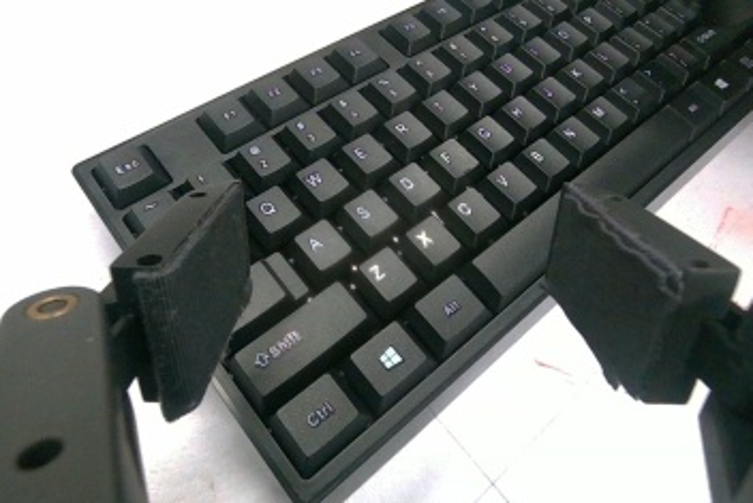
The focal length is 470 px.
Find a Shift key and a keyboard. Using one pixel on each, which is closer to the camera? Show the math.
Shift key: pixel (283, 358), depth ~ 12.4 cm
Keyboard: pixel (403, 144), depth ~ 16.1 cm
Compare the depths: 12.4 < 16.1
Closer: Shift key
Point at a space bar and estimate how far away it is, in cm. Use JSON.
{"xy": [505, 270], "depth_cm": 14.4}
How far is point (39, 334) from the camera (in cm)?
6.6
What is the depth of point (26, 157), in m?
0.169
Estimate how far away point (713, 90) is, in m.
0.193
